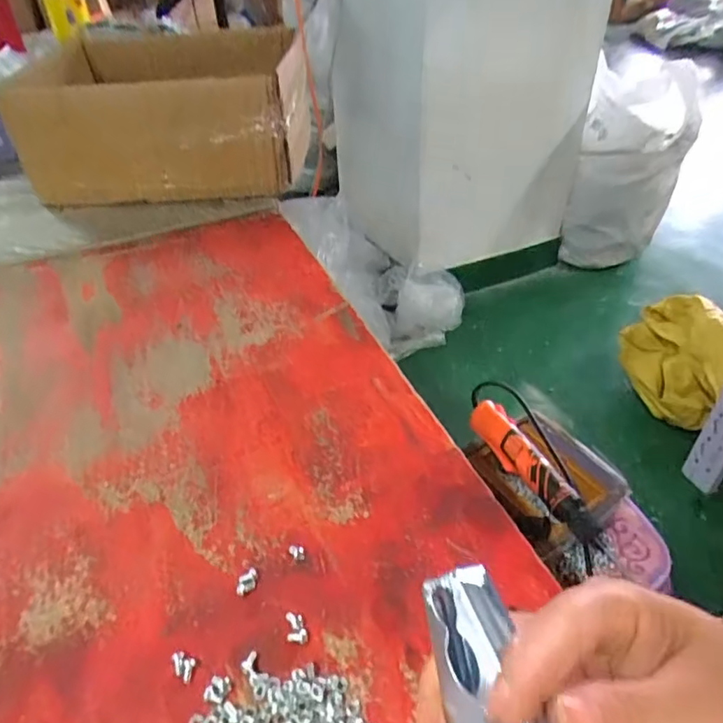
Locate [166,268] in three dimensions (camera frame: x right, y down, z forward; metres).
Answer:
(-0.243, -0.116, 0.683)

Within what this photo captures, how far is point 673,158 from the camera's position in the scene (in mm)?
1781

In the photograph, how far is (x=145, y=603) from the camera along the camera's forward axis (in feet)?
1.149

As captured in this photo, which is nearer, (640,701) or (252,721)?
(640,701)

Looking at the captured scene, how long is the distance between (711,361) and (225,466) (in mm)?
1396

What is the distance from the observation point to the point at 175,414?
48.1cm

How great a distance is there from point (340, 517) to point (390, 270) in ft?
5.169

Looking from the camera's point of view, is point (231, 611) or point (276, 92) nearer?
point (231, 611)

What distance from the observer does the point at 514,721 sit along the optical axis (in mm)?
139

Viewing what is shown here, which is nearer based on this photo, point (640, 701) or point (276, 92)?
point (640, 701)

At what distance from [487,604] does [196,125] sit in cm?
76.9

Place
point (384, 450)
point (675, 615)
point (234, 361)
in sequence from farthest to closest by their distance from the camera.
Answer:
point (234, 361)
point (384, 450)
point (675, 615)

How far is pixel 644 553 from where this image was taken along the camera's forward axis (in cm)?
71.0

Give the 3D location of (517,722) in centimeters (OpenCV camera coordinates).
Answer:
(3.9, 9.0, 13.8)

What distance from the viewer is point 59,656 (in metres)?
0.328

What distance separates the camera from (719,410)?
1234mm

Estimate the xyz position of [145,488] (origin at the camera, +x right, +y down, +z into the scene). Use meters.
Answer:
(-0.165, 0.097, 0.421)

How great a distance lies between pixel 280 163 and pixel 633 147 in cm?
139.5

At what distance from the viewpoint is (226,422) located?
18.58 inches

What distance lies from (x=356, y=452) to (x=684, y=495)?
4.264ft

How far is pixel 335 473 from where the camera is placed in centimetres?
42.4

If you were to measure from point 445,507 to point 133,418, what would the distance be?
275 mm

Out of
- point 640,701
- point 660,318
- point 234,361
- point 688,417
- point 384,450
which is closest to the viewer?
point 640,701
